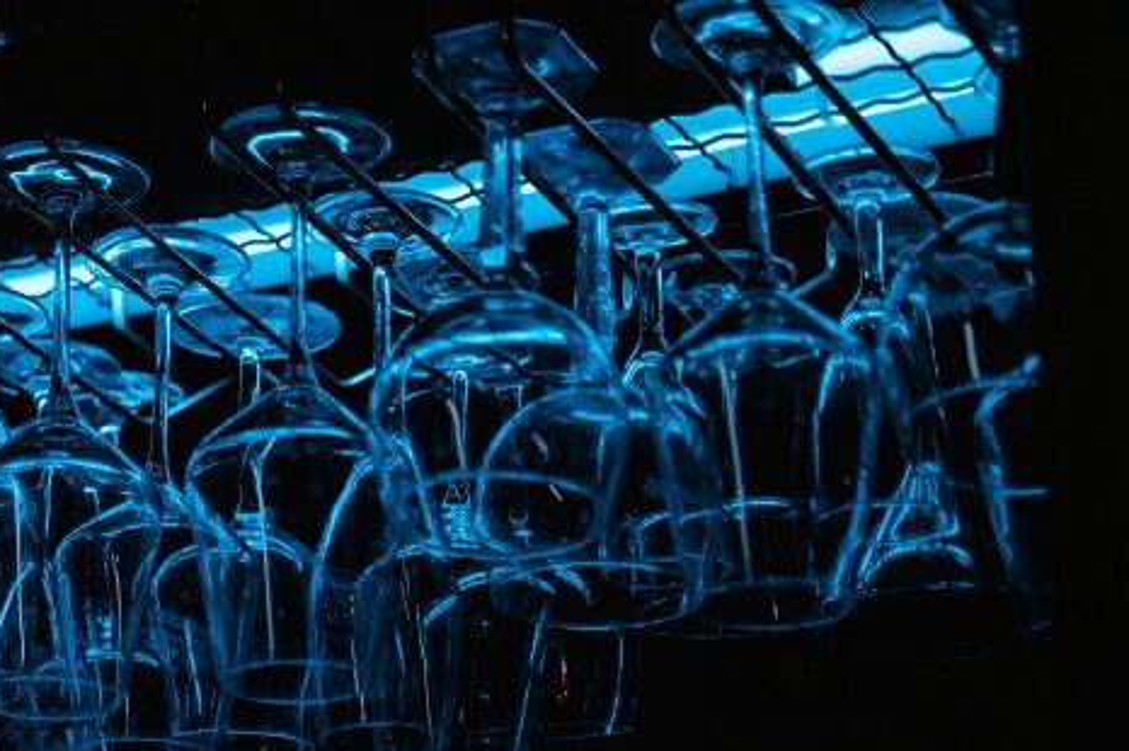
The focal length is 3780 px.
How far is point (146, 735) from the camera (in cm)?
146.9
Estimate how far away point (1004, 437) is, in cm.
125.9
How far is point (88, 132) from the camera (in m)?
1.472
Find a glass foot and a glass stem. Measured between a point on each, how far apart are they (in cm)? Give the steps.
Glass foot: at (296, 144), depth: about 141.5 cm
Glass stem: at (757, 175), depth: about 137.3 cm
Gap in the image plane: about 16.6 cm
Depth gap = 141.5 - 137.3 = 4.2 cm
Total distance = sqrt(gap in the image plane^2 + depth gap^2) = sqrt(16.6^2 + 4.2^2) = 17.1 cm
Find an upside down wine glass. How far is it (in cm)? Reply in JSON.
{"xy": [284, 454], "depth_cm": 138.8}
